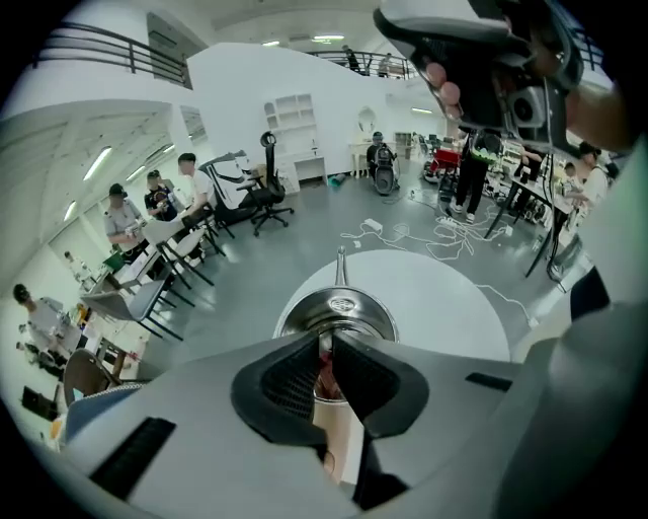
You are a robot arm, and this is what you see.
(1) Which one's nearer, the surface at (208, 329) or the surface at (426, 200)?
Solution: surface at (208, 329)
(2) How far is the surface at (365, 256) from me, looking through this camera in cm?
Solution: 55
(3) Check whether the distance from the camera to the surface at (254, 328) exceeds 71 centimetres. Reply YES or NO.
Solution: YES.
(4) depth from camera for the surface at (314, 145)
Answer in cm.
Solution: 313
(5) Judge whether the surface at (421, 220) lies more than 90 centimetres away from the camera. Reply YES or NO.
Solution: YES.
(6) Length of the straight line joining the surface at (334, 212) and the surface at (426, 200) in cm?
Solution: 153
